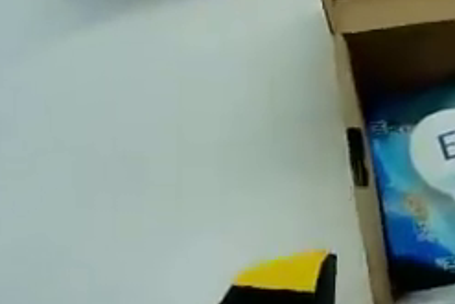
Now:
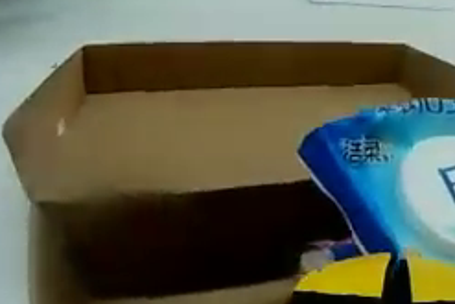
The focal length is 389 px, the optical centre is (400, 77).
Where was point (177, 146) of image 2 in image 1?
[453, 7]
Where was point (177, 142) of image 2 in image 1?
[452, 5]
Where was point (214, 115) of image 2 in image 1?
out of view
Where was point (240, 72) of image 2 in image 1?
out of view
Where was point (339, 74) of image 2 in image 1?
out of view
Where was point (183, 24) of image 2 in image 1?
out of view
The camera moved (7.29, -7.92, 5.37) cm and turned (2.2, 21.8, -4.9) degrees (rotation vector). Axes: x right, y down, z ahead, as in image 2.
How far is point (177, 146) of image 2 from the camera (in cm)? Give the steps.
Same point in image 1: (453, 7)
Lens distortion: too large to triangulate
Estimated depth ≈ 20.0 cm
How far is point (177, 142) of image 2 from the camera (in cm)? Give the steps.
Same point in image 1: (452, 5)
Lens distortion: too large to triangulate
Estimated depth ≈ 20.3 cm
